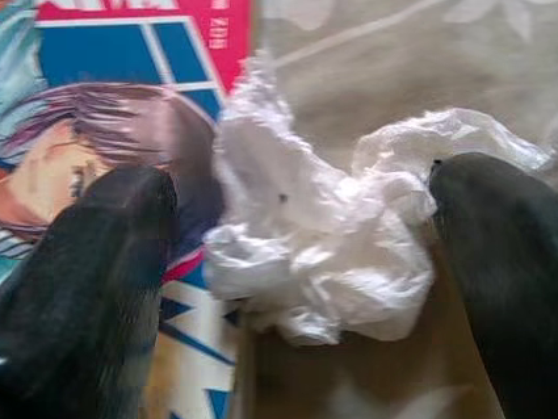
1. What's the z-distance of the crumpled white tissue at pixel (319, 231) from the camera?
~3.8 inches.
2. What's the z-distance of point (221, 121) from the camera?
~4.1 inches.
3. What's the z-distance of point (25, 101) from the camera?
~4.6 inches.
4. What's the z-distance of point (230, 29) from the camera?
~4.8 inches.
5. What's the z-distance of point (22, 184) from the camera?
~4.4 inches.
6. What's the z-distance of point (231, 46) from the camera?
~4.7 inches.
